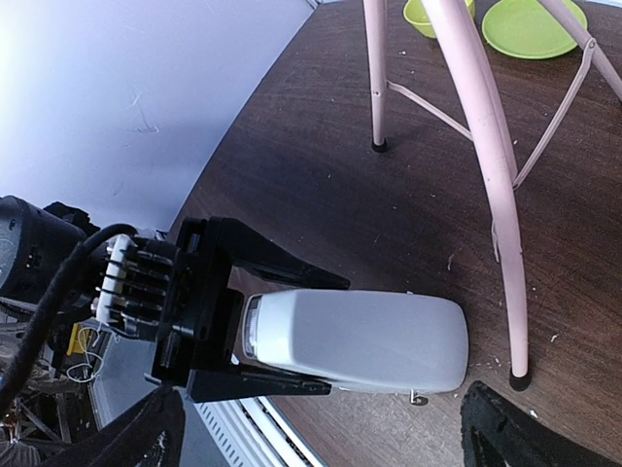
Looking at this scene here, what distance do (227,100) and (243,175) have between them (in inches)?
10.00

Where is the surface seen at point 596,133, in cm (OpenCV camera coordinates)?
(29.4, -10.2, 24.8)

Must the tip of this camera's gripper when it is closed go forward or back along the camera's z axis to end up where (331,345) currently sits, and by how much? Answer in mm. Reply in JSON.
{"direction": "forward", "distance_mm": 75}

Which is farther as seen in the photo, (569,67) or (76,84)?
(76,84)

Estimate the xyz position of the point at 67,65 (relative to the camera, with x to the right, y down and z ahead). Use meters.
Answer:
(-0.501, -0.333, 0.475)

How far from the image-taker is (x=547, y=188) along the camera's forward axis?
270mm

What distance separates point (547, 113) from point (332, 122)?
1.032 ft

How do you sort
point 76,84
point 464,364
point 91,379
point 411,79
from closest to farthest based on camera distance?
point 464,364 → point 411,79 → point 76,84 → point 91,379

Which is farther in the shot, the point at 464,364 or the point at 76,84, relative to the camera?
the point at 76,84

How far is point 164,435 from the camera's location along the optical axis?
7.9 centimetres

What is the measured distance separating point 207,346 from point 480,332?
235 mm

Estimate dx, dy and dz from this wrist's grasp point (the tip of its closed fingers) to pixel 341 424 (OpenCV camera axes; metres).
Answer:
(0.026, 0.156, 0.224)

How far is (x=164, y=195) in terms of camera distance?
0.726 m

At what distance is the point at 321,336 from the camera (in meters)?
0.165

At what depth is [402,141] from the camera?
403 millimetres

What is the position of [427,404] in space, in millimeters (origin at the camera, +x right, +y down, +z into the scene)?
(106, 165, 273)

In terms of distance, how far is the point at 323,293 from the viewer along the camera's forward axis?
174 mm

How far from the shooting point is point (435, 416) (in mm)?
263

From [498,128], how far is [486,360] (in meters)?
0.224

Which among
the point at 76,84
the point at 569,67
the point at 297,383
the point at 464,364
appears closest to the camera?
the point at 297,383

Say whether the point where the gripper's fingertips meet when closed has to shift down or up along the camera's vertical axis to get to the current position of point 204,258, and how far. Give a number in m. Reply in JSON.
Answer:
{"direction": "up", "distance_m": 0.039}

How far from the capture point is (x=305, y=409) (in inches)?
13.77

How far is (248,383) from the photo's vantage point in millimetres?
163

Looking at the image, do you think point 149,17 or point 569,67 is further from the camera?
point 149,17

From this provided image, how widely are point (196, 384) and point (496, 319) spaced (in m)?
0.254

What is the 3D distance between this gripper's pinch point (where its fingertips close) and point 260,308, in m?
0.086

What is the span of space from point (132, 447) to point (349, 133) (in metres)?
0.459
